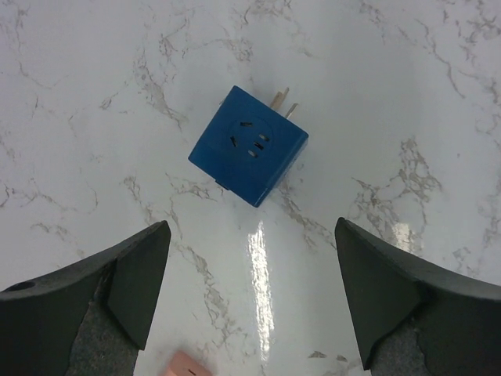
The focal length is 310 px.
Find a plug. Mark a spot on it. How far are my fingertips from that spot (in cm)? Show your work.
Where the fingertips would meet: at (251, 227), depth ≈ 14.9 cm
Plug: at (249, 145), depth ≈ 19.8 cm
Forward = object depth - fingertip depth = 19.8 - 14.9 = 4.9 cm
Right of the fingertips ≈ -0.2 cm
Down from the fingertips ≈ -4.7 cm
Straight-line distance = √(forward² + right² + down²) = √(4.9² + (-0.2)² + (-4.7)²) = 6.8 cm
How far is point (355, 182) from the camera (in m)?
0.246
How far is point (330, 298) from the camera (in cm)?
25.4
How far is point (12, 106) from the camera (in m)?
0.289
